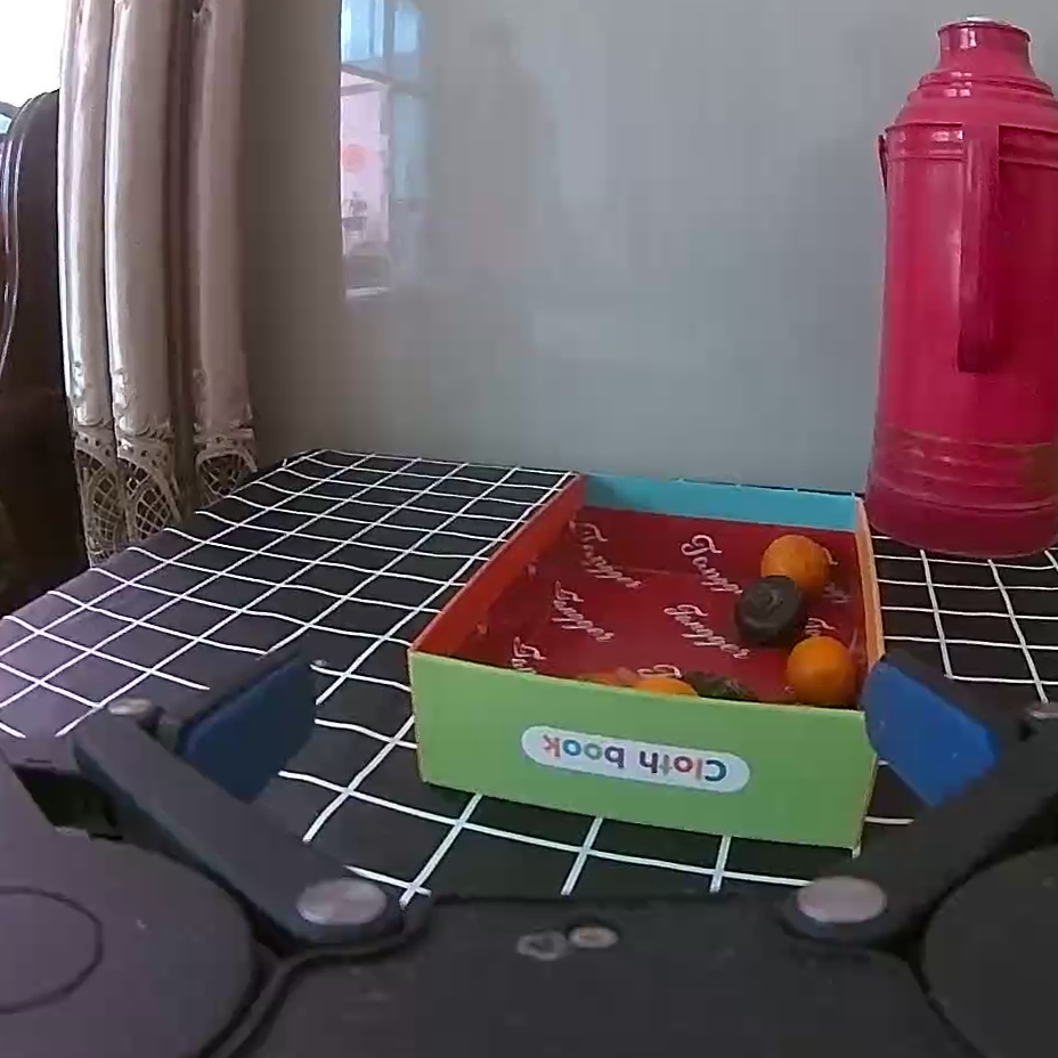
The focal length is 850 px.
> Which side of the tall red thermos near (979, 346) is the inner side, facing the dark round fruit near (770, 609), in the image, right or left?
left
> If a hook dragged the dark round fruit near (770, 609) horizontally until it lined up with the picture's centre, would it move right or left?
left
> Which is more likely to get stuck when fed through a small hole, the dark round fruit near (770, 609) or the tall red thermos near (979, 346)?
the tall red thermos
> If this photo were rotated 90 degrees counterclockwise, would the tall red thermos near (979, 346) end up nearer the top or bottom?
top
> If someone claimed the dark round fruit near (770, 609) is larger than the tall red thermos near (979, 346), would they be in error?
yes
